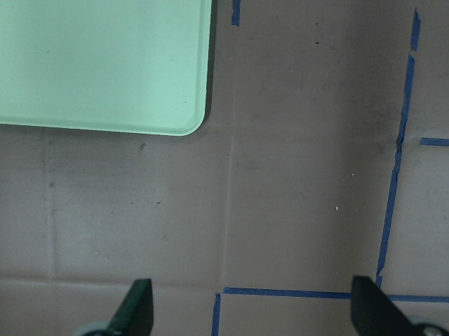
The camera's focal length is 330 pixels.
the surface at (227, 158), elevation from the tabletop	0 centimeters
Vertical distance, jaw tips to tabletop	30 centimeters
